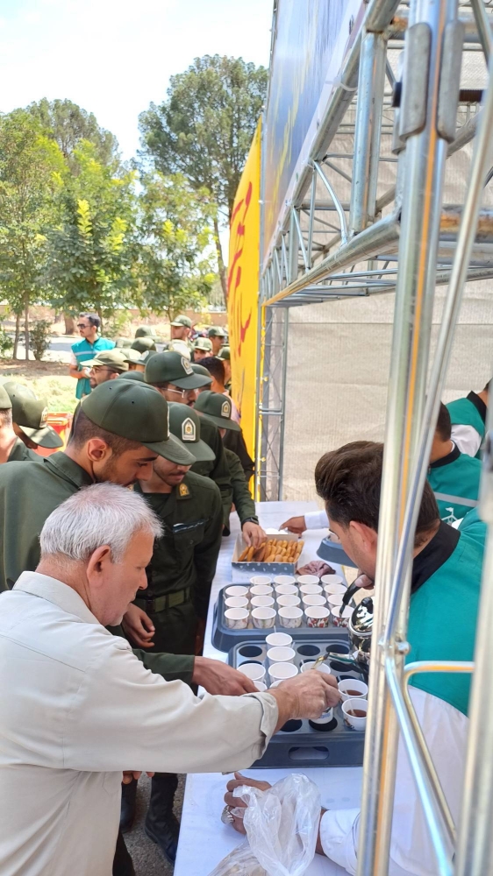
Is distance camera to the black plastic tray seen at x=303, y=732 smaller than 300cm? yes
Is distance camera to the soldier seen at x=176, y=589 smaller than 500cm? yes
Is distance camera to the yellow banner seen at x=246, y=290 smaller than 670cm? yes
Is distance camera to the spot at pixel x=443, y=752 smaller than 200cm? yes
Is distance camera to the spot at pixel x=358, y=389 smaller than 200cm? no
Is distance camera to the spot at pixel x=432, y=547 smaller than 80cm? no
